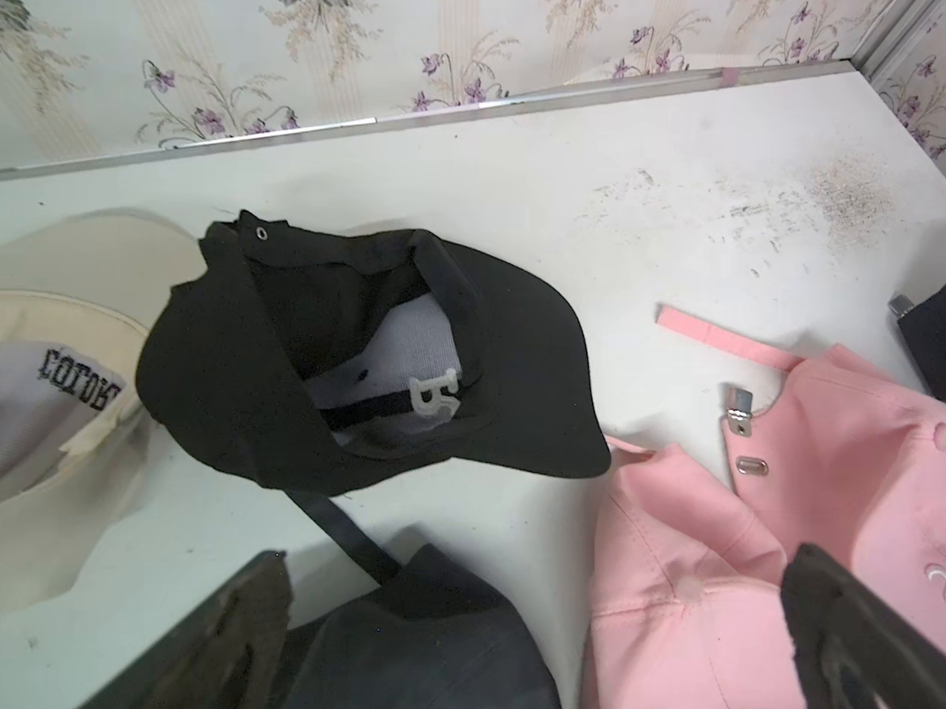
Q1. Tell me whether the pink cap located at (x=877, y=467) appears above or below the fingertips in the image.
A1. In the image, the pink cap located at (x=877, y=467) is above the fingertips.

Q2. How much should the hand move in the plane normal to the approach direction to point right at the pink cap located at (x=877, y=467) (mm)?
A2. Shift 211 millimeters right and 146 millimeters down.

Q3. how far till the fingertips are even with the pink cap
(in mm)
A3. I'd say 169 millimeters.

